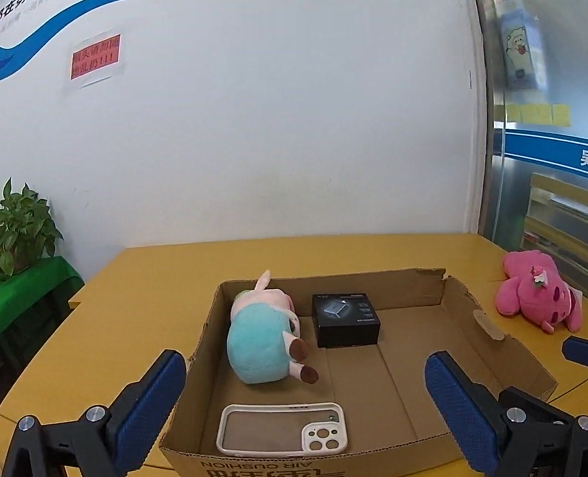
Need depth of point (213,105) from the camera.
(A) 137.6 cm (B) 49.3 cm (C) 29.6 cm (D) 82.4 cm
D
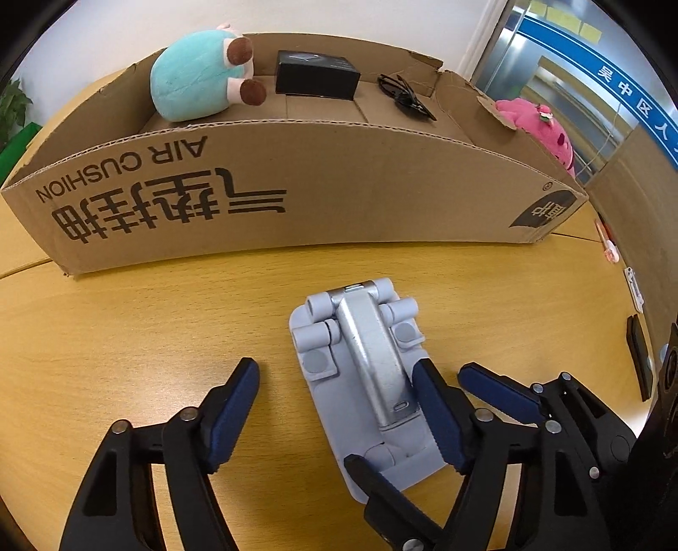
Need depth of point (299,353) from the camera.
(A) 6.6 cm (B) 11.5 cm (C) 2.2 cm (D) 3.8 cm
B
